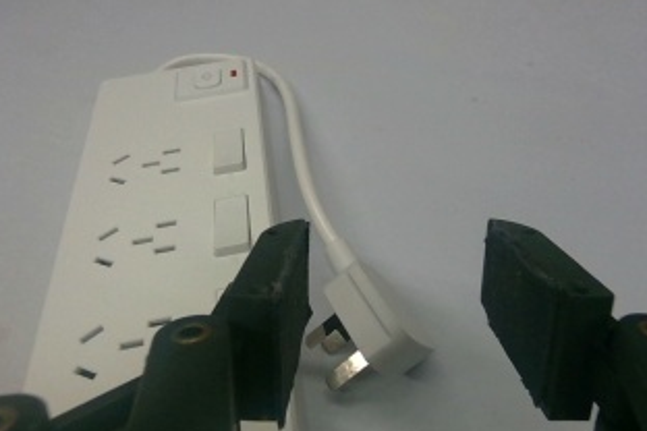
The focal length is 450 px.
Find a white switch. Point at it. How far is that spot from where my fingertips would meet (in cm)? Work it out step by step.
Where the fingertips would meet: at (391, 253), depth ≈ 11.2 cm
White switch: at (229, 208), depth ≈ 18.5 cm
Ahead = object depth − fingertip depth = 18.5 − 11.2 = 7.3 cm
Right of the fingertips ≈ -6.1 cm
Down from the fingertips ≈ -1.4 cm
Distance = √(ahead² + right² + down²) = √(7.3² + (-6.1)² + (-1.4)²) = 9.6 cm
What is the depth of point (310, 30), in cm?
31.5
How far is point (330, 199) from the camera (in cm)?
21.9
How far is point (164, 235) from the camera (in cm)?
17.9
